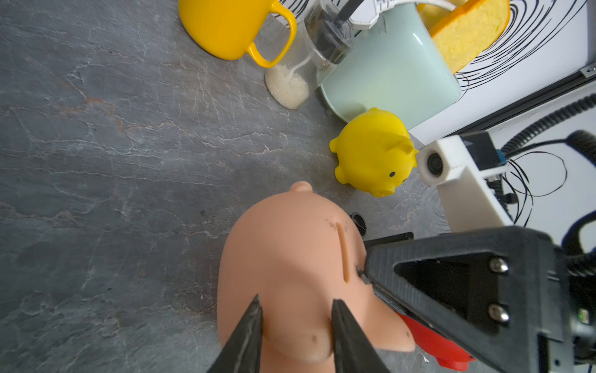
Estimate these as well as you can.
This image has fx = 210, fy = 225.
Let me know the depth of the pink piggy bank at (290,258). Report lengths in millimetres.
108 mm
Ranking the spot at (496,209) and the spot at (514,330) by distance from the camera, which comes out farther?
the spot at (496,209)
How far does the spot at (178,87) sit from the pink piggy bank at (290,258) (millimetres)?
195 mm
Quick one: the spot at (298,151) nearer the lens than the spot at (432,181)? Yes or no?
no
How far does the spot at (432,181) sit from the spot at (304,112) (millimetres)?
212 mm
